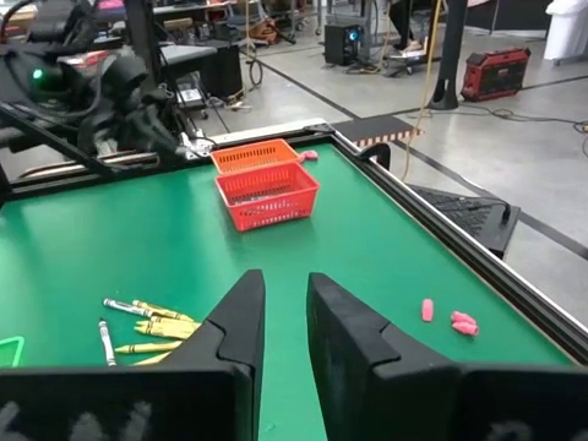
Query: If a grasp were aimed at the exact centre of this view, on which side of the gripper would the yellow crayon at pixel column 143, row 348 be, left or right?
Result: left
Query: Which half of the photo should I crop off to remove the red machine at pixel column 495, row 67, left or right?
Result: right
